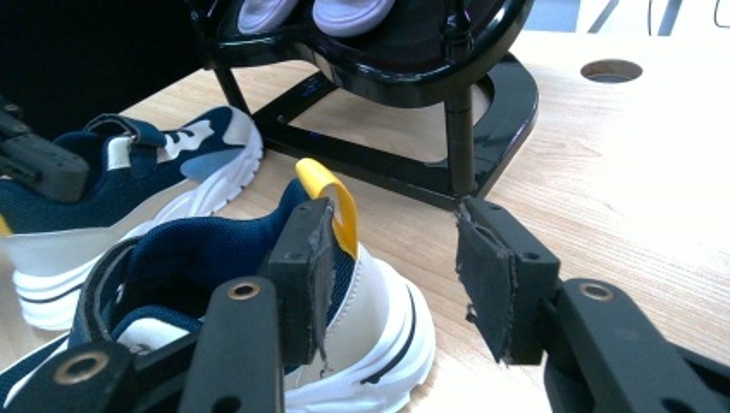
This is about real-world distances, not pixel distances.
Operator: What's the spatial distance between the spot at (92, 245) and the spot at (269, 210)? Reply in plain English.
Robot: It comes to 0.12 m.
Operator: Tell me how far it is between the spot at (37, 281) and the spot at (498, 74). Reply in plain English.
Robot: roughly 0.40 m
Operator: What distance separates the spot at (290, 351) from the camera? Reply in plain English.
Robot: Looks like 0.08 m.
